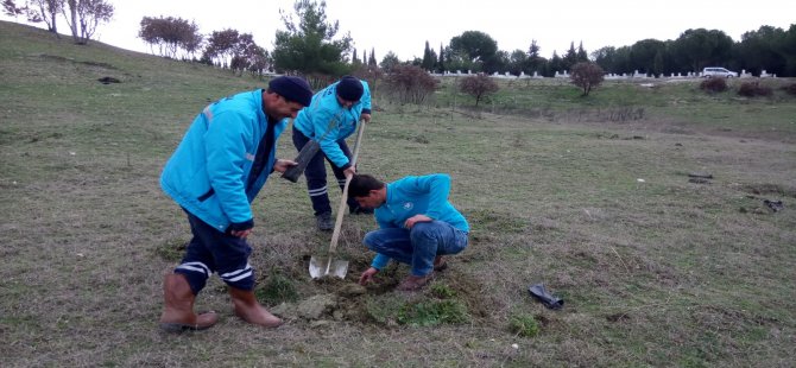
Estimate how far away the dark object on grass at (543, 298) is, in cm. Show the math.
Edges: (530, 286), (561, 308)
True size ≈ 24.8 cm
Apparent size = √((561 − 530)² + (308 − 286)²) = 38 px
Focal length ≈ 600 px
Depth = focal length × true size / apparent size = 600 × 24.8 / 38 = 391.6 cm
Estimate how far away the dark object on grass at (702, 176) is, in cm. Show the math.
Edges: (687, 174), (713, 176)
True size ≈ 38.9 cm
Apparent size = √((713 − 687)² + (176 − 174)²) = 26 px
Depth = focal length × true size / apparent size = 600 × 38.9 / 26 = 897.7 cm
